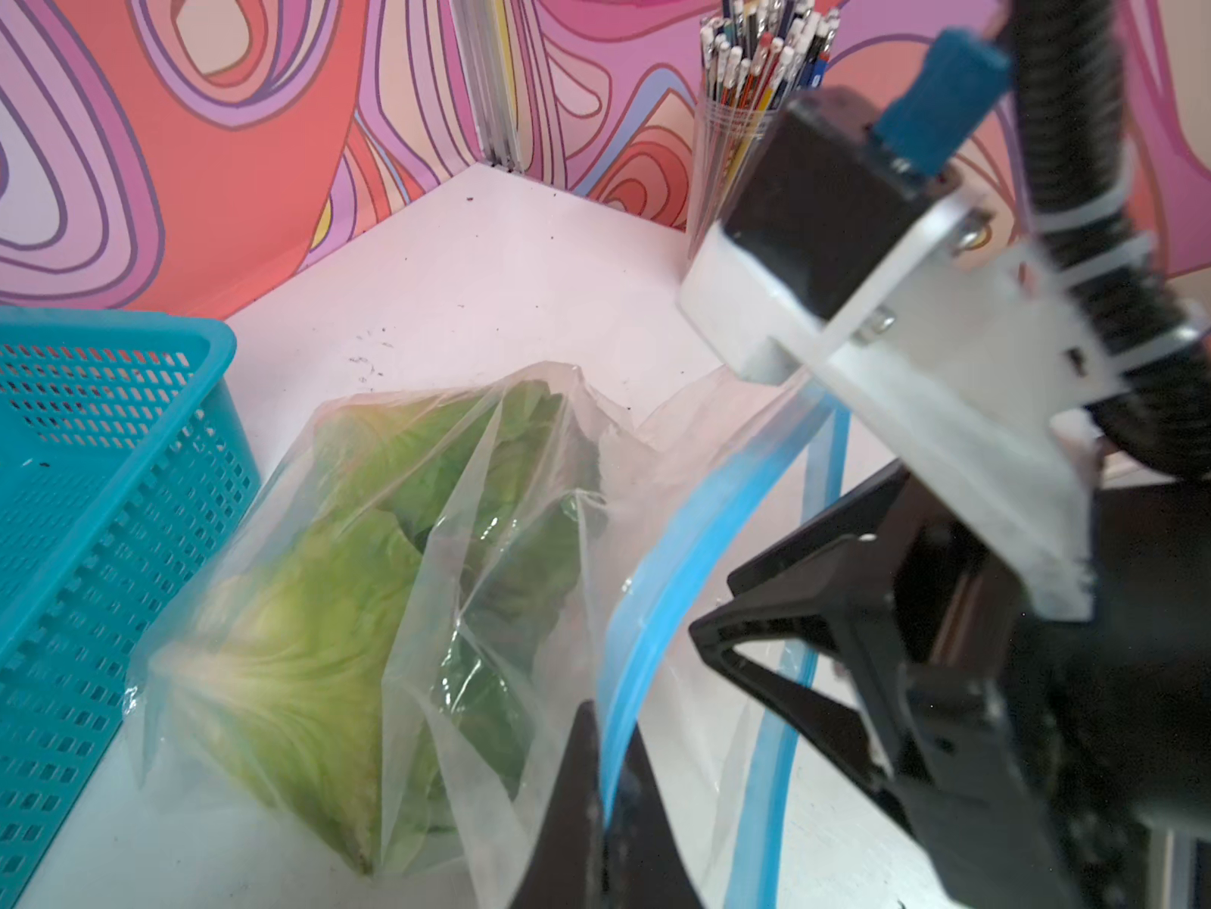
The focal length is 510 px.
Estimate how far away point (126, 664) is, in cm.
26.4
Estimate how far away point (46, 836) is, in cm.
23.9
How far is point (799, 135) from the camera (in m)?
0.079
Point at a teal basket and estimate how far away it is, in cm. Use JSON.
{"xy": [63, 478], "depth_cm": 37.6}
